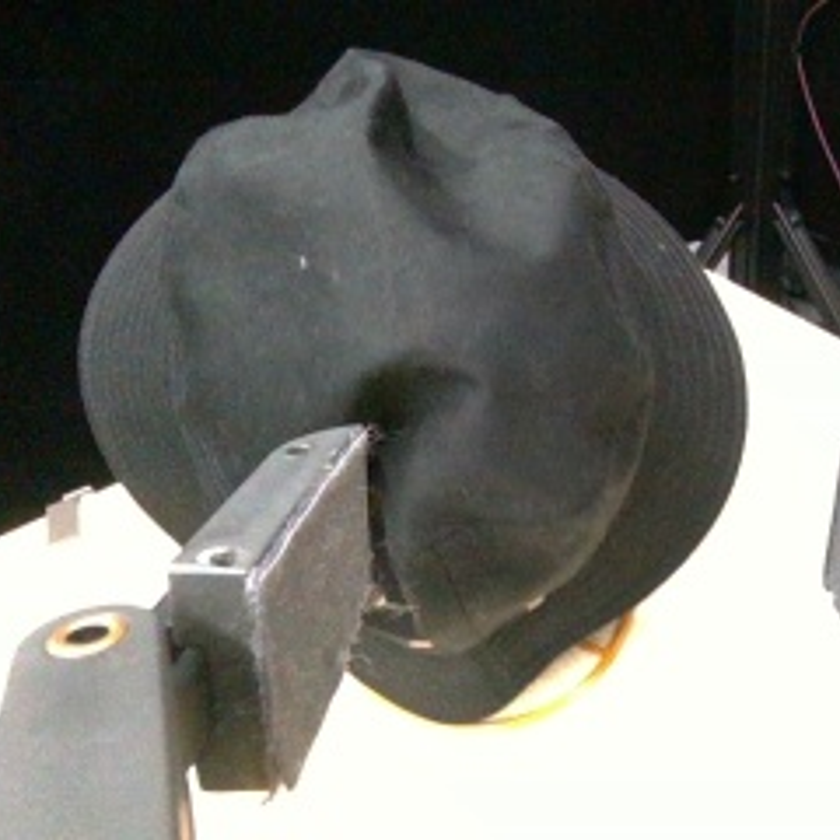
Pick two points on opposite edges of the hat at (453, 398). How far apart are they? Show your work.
True size ≈ 22.9 cm
Endpoints: (174, 184), (673, 568)
Size in the image = √((673 − 174)² + (568 − 184)²) = 630 px
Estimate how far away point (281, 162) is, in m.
0.199
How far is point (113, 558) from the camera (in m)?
0.482
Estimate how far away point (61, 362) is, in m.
1.053
